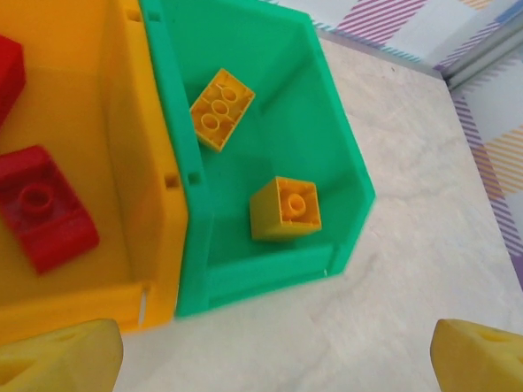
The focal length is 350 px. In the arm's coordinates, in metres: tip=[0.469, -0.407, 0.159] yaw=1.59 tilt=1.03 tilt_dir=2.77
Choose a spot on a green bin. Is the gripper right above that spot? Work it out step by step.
Green bin: pixel (288, 109)
Where the gripper would land: (150, 361)
Gap right in the image ≈ 0.063 m
Gap up in the image ≈ 0.174 m
Image right, in the arm's axes = (cos(yaw), sin(yaw)) = (cos(1.59), sin(1.59)) = (-0.019, 1.000)
Image up, in the arm's axes = (-sin(yaw), cos(yaw)) = (-1.000, -0.019)
Move = gap right × image right + gap up × image up = 0.063 × (-0.019, 1.000) + 0.174 × (-1.000, -0.019) = (-0.175, 0.060) m
Target = tip + move = (0.469, -0.407) + (-0.175, 0.060) = (0.294, -0.347) m
Length of the move = √((-0.175)² + 0.060²) = 0.185 m
Lined up (within 0.02 m)? 0.185 ≥ 0.02, so no
